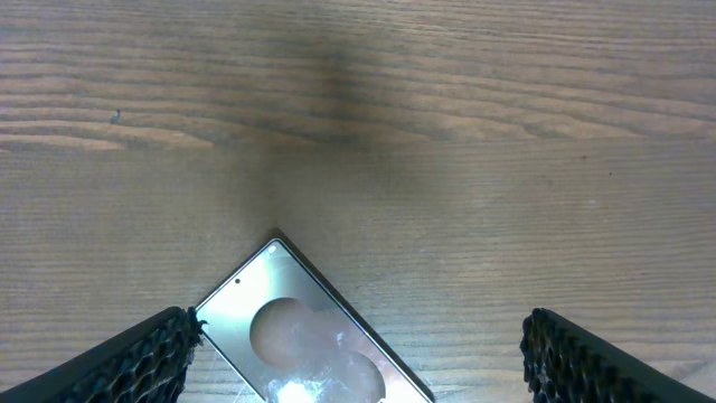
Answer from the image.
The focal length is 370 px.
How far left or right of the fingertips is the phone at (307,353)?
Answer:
35 millimeters to the left
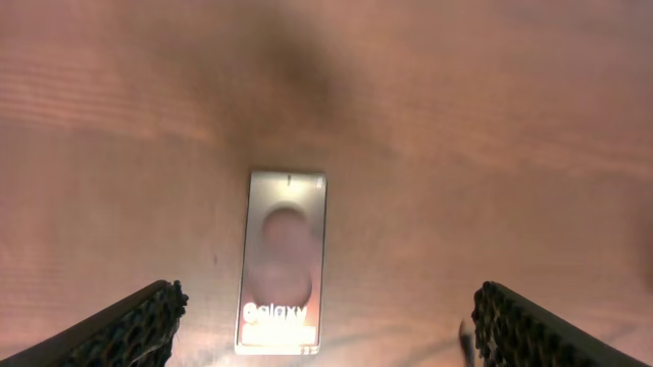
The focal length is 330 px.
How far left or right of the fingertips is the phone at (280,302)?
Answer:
45 millimeters to the left
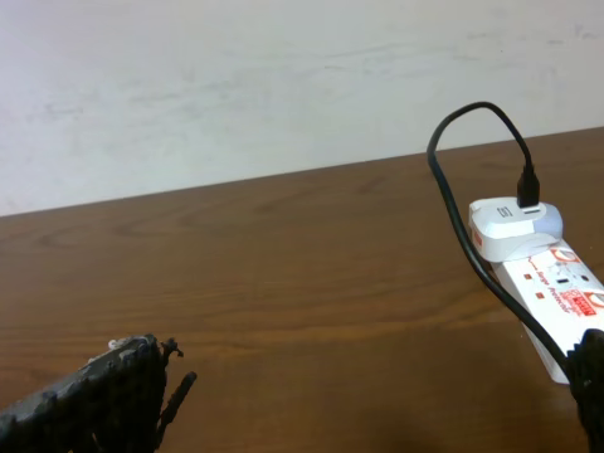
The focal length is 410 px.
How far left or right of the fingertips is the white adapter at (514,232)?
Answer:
120 millimeters to the right
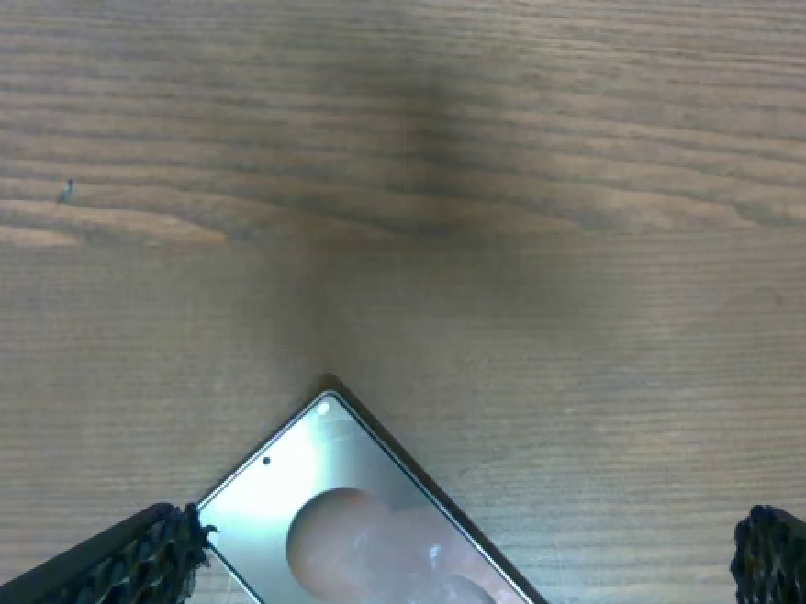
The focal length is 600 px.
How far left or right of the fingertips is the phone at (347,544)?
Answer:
49 millimeters to the left
